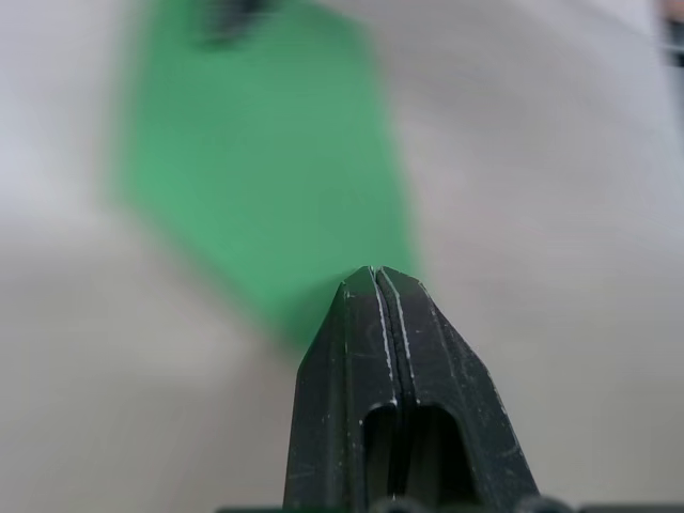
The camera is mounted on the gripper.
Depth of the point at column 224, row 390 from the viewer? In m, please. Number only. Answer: 0.075
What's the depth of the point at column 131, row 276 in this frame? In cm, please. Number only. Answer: 8.2
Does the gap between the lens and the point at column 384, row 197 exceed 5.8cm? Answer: yes
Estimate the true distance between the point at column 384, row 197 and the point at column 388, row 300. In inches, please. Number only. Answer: 1.7
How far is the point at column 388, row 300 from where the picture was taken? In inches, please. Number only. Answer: 3.0
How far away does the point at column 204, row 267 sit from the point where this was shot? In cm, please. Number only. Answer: 8.7
